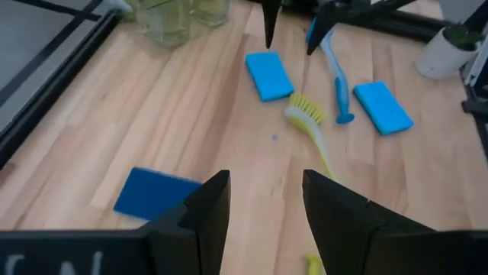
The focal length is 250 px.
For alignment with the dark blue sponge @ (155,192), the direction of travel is left.
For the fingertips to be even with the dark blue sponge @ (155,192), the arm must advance 19 cm.
